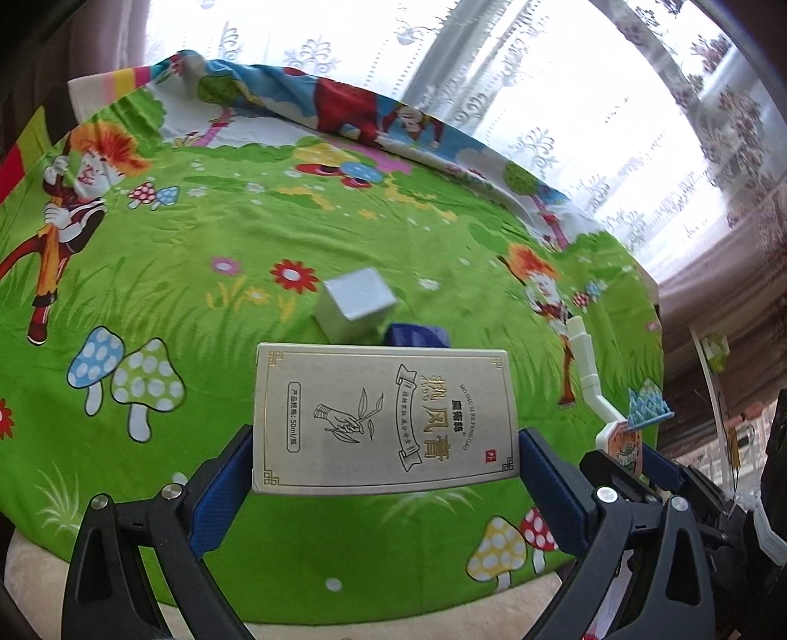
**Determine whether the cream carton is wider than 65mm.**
No

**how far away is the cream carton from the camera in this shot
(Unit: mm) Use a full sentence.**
The cream carton lies at roughly 97mm from the camera.

